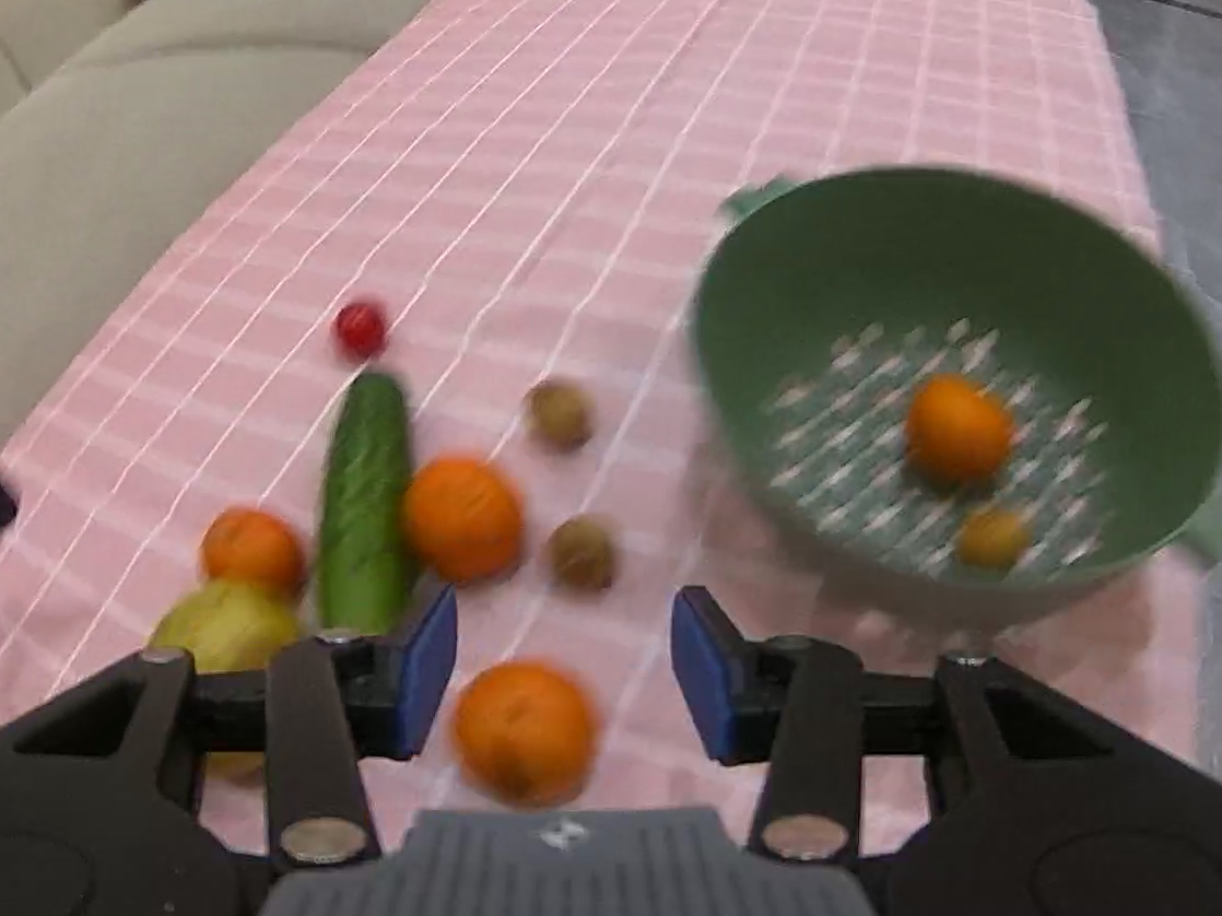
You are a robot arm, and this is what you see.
The cucumber is the target; the vertical direction the orange located at <526, 721> needs to travel in the image is up.
the on-screen vertical direction for getting the cucumber to the green colander is up
The photo shows the small yellow-brown fruit located at <580, 549>, relative to the cucumber, on the right.
The way the small yellow fruit located at <994, 539> must go, vertically in the frame, to land at the green colander is up.
Going from the small yellow-brown fruit located at <580, 549> to the small yellow fruit located at <994, 539> in camera left/right, up/down and forward/back terms: 0.150 metres right, 0.004 metres up and 0.029 metres back.
direction to move the small yellow-brown fruit located at <580, 549> to reach the green colander, left or right: right
